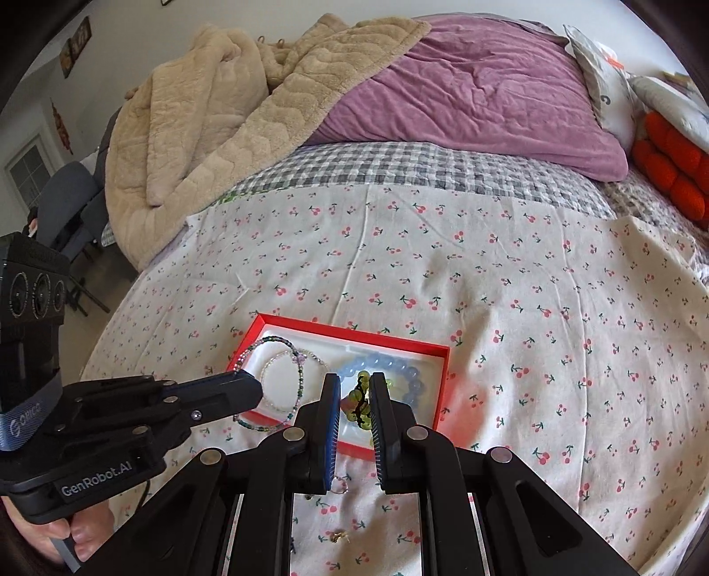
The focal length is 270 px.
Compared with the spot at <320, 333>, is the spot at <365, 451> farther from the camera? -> No
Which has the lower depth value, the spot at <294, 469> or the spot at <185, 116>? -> The spot at <294, 469>
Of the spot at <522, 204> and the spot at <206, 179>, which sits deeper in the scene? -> The spot at <206, 179>
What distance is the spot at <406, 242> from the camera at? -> Roughly 0.346 m
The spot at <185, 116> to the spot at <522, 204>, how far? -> Roughly 0.793 m
